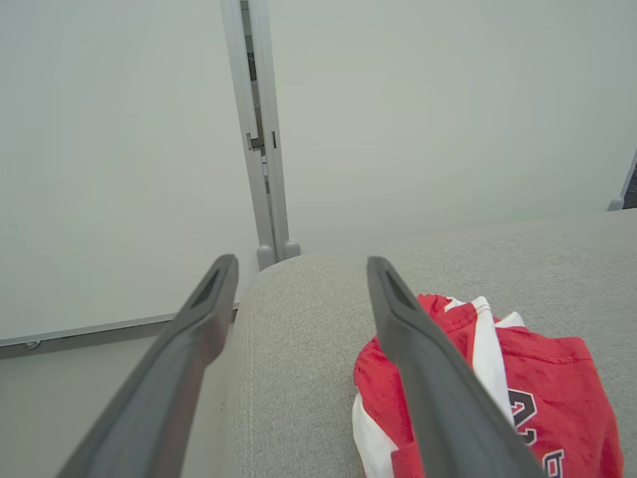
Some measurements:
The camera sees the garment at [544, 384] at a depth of 20.7 cm.
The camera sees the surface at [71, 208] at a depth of 65.3 cm.
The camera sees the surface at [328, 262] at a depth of 48.3 cm.
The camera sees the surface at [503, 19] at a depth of 68.9 cm.
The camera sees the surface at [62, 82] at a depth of 55.4 cm.
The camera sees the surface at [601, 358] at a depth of 29.7 cm.
